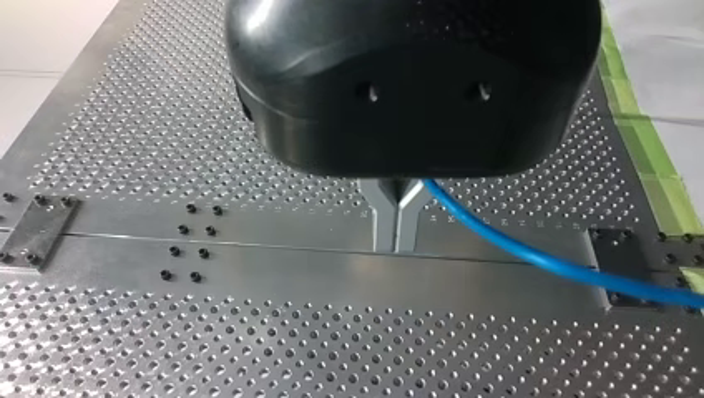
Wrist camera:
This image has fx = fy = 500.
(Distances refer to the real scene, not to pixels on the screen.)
Euclidean distance the point at (135, 60) to the point at (447, 329): 61.1 cm
the point at (291, 239) camera depth: 55.2 cm
farther from camera (the point at (460, 304) vs the point at (135, 60)): the point at (135, 60)
real distance the point at (201, 239) to the point at (291, 239): 9.7 cm
the point at (20, 209) depth value: 57.1 cm
the point at (201, 239) depth value: 54.9 cm
3D dist the point at (460, 304) to the point at (20, 209): 49.7 cm
the point at (676, 310) z-depth: 50.3 cm
